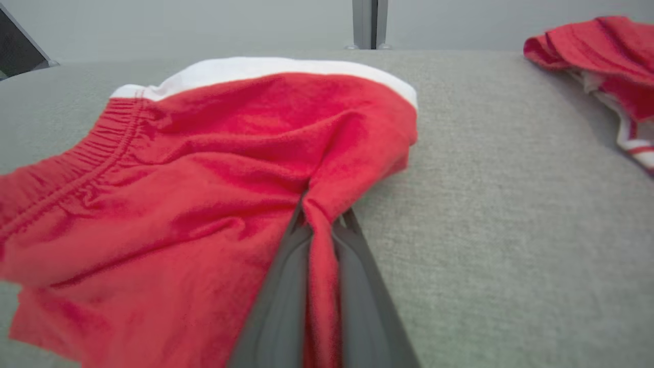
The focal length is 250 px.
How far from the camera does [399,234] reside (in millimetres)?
107

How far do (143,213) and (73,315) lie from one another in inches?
1.81

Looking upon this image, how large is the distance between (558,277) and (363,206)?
7.9 centimetres

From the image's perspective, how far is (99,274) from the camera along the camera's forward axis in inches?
3.95

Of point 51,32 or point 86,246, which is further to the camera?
point 51,32

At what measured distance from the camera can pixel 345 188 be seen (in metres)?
0.095

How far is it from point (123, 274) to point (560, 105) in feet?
0.838

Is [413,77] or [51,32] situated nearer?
[413,77]

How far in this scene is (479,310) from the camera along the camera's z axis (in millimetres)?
87

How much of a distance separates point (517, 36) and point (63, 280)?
0.632m

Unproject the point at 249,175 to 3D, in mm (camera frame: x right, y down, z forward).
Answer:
(-35, -2, 116)

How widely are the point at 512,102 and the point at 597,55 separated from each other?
0.195ft

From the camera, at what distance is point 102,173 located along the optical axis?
12.6 cm

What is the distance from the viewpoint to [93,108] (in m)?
0.218

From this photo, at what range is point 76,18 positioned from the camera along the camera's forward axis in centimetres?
61.2

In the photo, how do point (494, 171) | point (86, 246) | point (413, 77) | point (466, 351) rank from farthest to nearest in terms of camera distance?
point (413, 77), point (494, 171), point (86, 246), point (466, 351)

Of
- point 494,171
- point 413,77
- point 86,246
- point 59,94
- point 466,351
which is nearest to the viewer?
point 466,351

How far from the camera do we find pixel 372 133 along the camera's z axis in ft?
0.336

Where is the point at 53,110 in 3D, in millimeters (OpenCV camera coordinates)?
(-263, -67, 230)

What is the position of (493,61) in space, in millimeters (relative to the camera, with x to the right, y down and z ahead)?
(144, -101, 210)

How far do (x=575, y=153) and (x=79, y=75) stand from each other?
47.7 cm

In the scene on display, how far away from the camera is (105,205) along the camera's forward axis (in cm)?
11.6

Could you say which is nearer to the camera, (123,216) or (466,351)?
(466,351)
